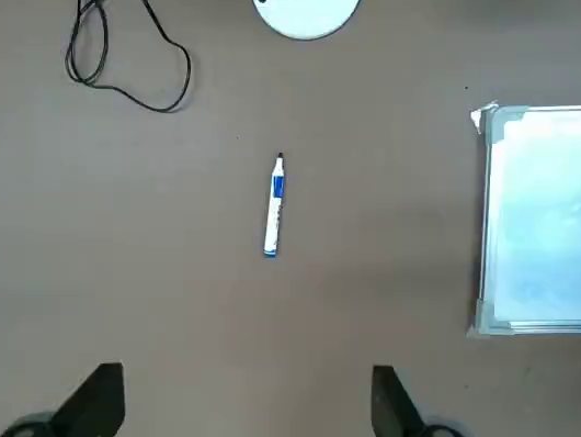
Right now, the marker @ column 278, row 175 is 42 centimetres from the gripper tips.
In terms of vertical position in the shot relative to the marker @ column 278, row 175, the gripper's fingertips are further down.
